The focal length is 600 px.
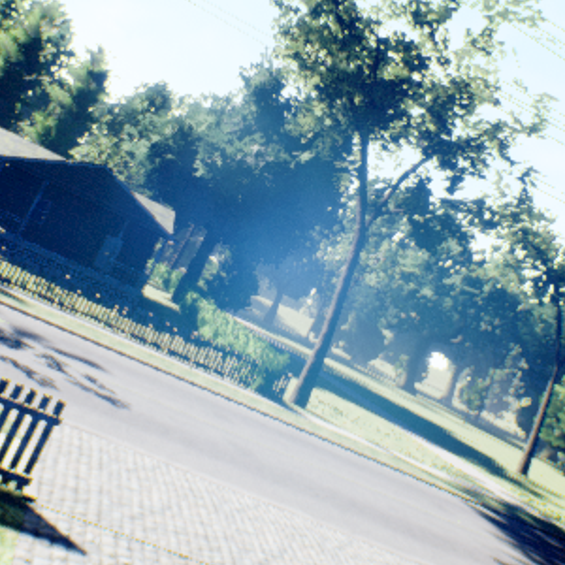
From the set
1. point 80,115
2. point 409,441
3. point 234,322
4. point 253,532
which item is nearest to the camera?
point 253,532

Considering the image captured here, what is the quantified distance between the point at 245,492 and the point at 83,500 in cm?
446

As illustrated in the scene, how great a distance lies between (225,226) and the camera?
163 feet

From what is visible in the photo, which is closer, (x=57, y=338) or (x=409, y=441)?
(x=57, y=338)

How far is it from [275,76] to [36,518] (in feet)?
165

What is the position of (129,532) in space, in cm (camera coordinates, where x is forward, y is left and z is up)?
(888, 212, -332)

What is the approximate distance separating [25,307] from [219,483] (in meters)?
10.8

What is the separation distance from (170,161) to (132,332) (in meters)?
29.0

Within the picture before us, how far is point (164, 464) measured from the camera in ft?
39.8

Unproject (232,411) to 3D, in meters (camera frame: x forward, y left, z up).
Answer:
(20.23, 1.63, -3.94)

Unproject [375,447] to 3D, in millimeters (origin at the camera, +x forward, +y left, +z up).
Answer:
(26457, -3799, -6512)

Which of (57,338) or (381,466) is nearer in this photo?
(57,338)

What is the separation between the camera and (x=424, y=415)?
6315 cm

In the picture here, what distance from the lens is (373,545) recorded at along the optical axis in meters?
13.6

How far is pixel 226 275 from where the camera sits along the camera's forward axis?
62514 millimetres

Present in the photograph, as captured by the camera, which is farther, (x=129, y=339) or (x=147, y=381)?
(x=129, y=339)

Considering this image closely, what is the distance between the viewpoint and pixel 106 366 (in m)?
17.9

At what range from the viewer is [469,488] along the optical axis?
27525 millimetres

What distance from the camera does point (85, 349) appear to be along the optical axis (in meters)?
18.8

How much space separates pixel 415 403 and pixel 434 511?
57.2 m

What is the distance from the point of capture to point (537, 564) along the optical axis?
64.7 feet

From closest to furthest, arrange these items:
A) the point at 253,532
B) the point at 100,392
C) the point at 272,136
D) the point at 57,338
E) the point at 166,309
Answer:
the point at 253,532, the point at 100,392, the point at 57,338, the point at 166,309, the point at 272,136

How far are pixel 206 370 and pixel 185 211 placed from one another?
31049 millimetres
